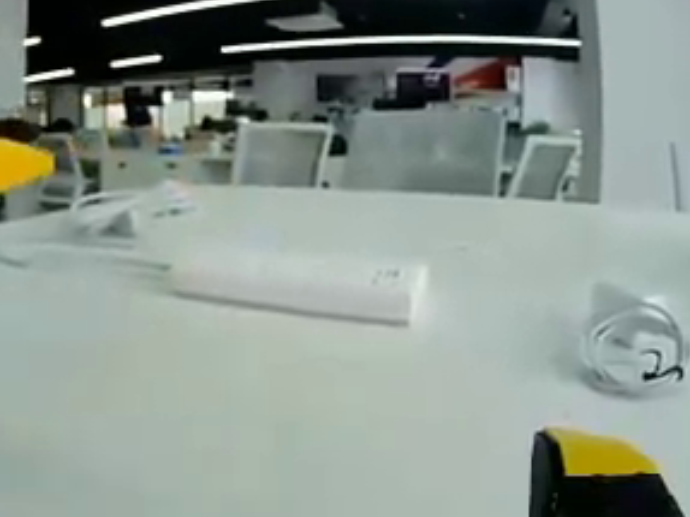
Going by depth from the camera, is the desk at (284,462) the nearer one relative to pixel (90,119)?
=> Yes
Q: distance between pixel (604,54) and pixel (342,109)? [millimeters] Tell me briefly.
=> The actual distance between pixel (604,54) and pixel (342,109) is close to 2873 mm.
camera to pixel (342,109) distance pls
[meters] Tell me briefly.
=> Seen from the camera, pixel (342,109) lies at a depth of 4.697 m.
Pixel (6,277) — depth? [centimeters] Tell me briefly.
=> Pixel (6,277) has a depth from the camera of 41.0 cm.
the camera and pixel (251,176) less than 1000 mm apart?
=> No
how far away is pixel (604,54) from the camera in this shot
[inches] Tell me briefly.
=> In camera coordinates, pixel (604,54) has a depth of 86.8 in.
